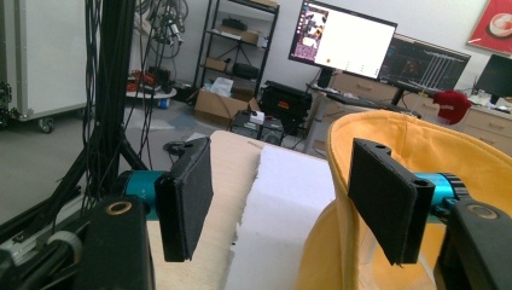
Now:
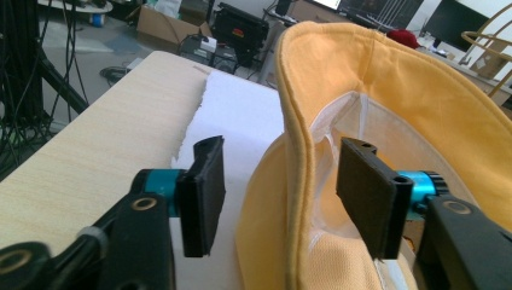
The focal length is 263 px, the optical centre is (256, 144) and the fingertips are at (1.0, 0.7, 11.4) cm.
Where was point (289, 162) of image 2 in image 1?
[341, 222]
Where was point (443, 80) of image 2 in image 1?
[478, 153]
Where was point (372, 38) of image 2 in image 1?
[404, 120]
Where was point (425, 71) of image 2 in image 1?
[459, 146]
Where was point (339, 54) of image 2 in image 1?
[377, 135]
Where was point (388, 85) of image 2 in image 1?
[424, 158]
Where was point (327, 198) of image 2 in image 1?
[379, 264]
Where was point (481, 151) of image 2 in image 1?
out of view
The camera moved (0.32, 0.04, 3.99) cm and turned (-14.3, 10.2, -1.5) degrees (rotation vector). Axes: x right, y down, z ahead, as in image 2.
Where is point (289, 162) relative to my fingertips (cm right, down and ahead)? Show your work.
Same point in image 1: (341, 222)
Lens distortion: small
Without the rotation = (341, 222) rotated by (14.3, -10.2, 1.5) degrees = (288, 154)
Shift in y = 154 - 162 = -8 px, too small to triangulate
Depth by eye ~ 8.3 cm
Right of the camera = (x - centre x) * depth / focal length = (289 - 256) * 8.3 / 263 = 1.0 cm
Down from the camera = (y - centre y) * depth / focal length = (162 - 144) * 8.3 / 263 = 0.6 cm
Offset = (right, down, depth) - fingertips = (1.0, 0.6, 8.3) - (1.0, 0.7, 11.4) = (0.0, -0.1, -3.1) cm
Between the fingers? maybe
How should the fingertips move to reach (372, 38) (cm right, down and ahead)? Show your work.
Same point in image 1: (404, 120)
Lens distortion: small
Without the rotation = (404, 120) rotated by (14.3, -10.2, 1.5) degrees = (354, 59)
Shift in y = 59 - 38 = 21 px
Pixels from centre = 59 - 144 = -85 px
Depth = (focal length * move down - pixels from centre * move ahead) / shift = (263 * 0.04 - (-85) * 3.99) / 21 = (10.52 - (-339.15)) / 21 = 349.67 / 21 = 16.7 cm
Right of the camera ~ 7.5 cm
Down from the camera ~ -6.8 cm
Offset = (right, down, depth) - fingertips = (7.5, -6.8, 16.7) - (1.0, 0.7, 11.4) = (6.5, -7.5, 5.3) cm
Between the fingers? no
